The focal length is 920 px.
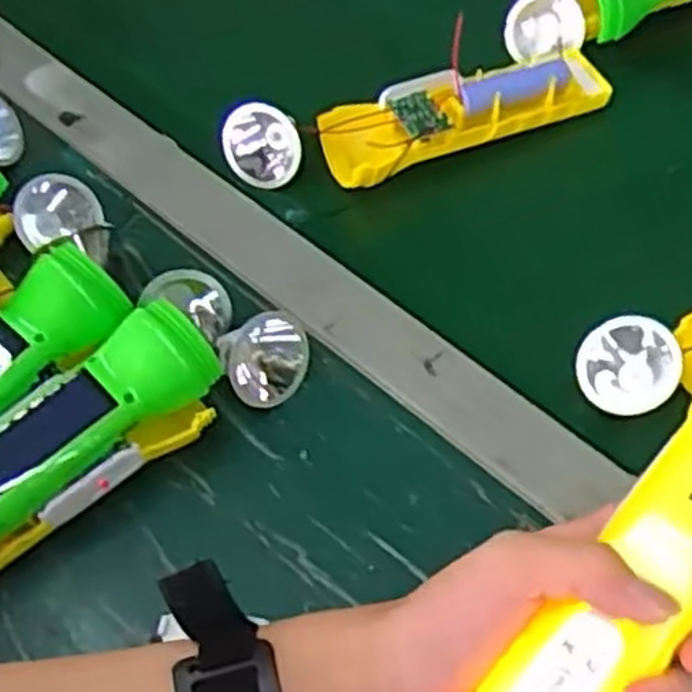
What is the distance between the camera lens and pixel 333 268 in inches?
18.56

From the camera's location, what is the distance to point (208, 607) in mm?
320

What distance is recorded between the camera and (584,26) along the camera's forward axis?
0.56 m

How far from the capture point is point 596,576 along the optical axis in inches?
10.97

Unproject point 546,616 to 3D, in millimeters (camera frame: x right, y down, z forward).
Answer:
(66, 89, 296)

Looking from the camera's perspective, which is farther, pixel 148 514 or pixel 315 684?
pixel 148 514

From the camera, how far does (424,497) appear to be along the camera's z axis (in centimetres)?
40.2

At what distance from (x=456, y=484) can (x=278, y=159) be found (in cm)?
22.4

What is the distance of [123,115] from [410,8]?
336 mm

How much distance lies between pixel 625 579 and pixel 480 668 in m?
0.06

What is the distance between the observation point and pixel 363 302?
1.517 feet

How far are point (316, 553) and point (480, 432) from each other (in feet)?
0.30

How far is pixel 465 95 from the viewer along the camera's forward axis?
509 millimetres

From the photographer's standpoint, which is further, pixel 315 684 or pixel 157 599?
pixel 157 599

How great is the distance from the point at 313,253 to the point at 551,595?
0.24 metres

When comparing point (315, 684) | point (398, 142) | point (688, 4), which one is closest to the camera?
point (315, 684)

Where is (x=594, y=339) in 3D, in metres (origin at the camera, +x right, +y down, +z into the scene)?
(0.113, -0.002, 0.422)

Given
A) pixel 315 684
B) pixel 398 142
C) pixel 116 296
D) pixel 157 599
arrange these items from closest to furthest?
pixel 315 684 → pixel 157 599 → pixel 116 296 → pixel 398 142

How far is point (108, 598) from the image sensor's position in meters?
0.38

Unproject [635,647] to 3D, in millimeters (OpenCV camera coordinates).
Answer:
(91, 95, 284)

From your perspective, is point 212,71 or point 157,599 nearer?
point 157,599

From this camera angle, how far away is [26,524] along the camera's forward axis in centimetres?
38.0

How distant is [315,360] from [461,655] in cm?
18.5
